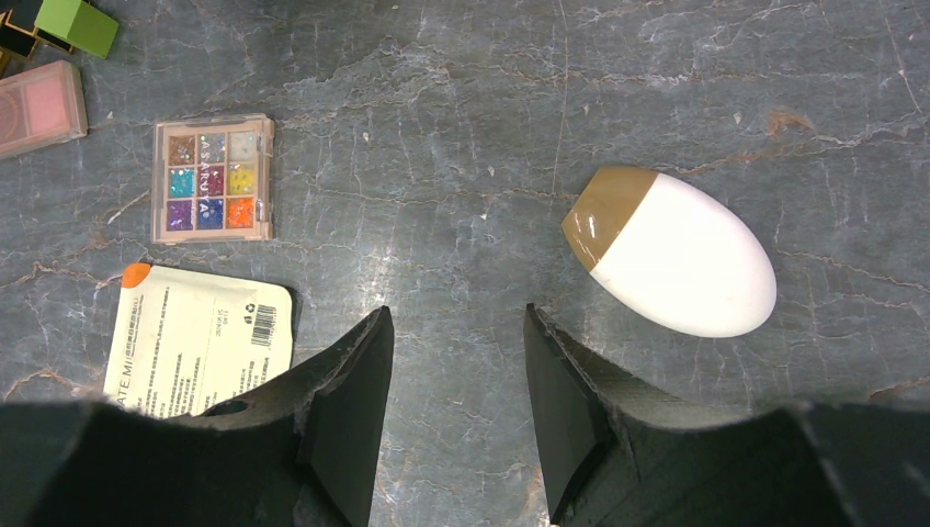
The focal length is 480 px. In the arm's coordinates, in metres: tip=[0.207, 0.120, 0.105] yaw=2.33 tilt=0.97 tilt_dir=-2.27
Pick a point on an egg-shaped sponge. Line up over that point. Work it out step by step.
Egg-shaped sponge: at (673, 253)
Where the gripper would land: (492, 311)
Error right in the image ≈ 0.083 m
Error up in the image ≈ 0.026 m
Image right, in the arm's axes = (cos(yaw), sin(yaw)) = (cos(2.33), sin(2.33)) = (-0.688, 0.725)
Image up, in the arm's axes = (-sin(yaw), cos(yaw)) = (-0.725, -0.688)
Move = error right × image right + error up × image up = 0.083 × (-0.688, 0.725) + 0.026 × (-0.725, -0.688) = (-0.076, 0.042) m
Target = tip + move = (0.207, 0.120) + (-0.076, 0.042) = (0.131, 0.162) m
Distance to move = √((-0.076)² + 0.042²) = 0.087 m
Lined up before the move (within 0.02 m)? 0.087 ≥ 0.02, so no
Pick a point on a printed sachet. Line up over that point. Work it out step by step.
Printed sachet: at (199, 342)
Where the gripper would land: (492, 311)
Error right in the image ≈ -0.168 m
Error up in the image ≈ -0.017 m
Image right, in the arm's axes = (cos(yaw), sin(yaw)) = (cos(2.33), sin(2.33)) = (-0.688, 0.725)
Image up, in the arm's axes = (-sin(yaw), cos(yaw)) = (-0.725, -0.688)
Move = error right × image right + error up × image up = -0.168 × (-0.688, 0.725) + (-0.017) × (-0.725, -0.688) = (0.128, -0.110) m
Target = tip + move = (0.207, 0.120) + (0.128, -0.110) = (0.335, 0.010) m
Distance to move = √(0.128² + (-0.110)²) = 0.169 m
Lined up before the move (within 0.02 m)? 0.169 ≥ 0.02, so no
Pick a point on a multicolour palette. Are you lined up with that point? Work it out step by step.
Multicolour palette: at (213, 179)
Where the gripper would land: (492, 311)
Error right in the image ≈ -0.160 m
Error up in the image ≈ 0.076 m
Image right, in the arm's axes = (cos(yaw), sin(yaw)) = (cos(2.33), sin(2.33)) = (-0.688, 0.725)
Image up, in the arm's axes = (-sin(yaw), cos(yaw)) = (-0.725, -0.688)
Move = error right × image right + error up × image up = -0.160 × (-0.688, 0.725) + 0.076 × (-0.725, -0.688) = (0.055, -0.168) m
Target = tip + move = (0.207, 0.120) + (0.055, -0.168) = (0.262, -0.048) m
Distance to move = √(0.055² + (-0.168)²) = 0.177 m
Lined up (within 0.02 m)? 0.177 ≥ 0.02, so no
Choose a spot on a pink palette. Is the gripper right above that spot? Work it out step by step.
Pink palette: at (38, 104)
Where the gripper would land: (492, 311)
Error right in the image ≈ -0.279 m
Error up in the image ≈ 0.127 m
Image right, in the arm's axes = (cos(yaw), sin(yaw)) = (cos(2.33), sin(2.33)) = (-0.688, 0.725)
Image up, in the arm's axes = (-sin(yaw), cos(yaw)) = (-0.725, -0.688)
Move = error right × image right + error up × image up = -0.279 × (-0.688, 0.725) + 0.127 × (-0.725, -0.688) = (0.100, -0.290) m
Target = tip + move = (0.207, 0.120) + (0.100, -0.290) = (0.307, -0.170) m
Distance to move = √(0.100² + (-0.290)²) = 0.307 m
Lined up (within 0.02 m)? 0.307 ≥ 0.02, so no
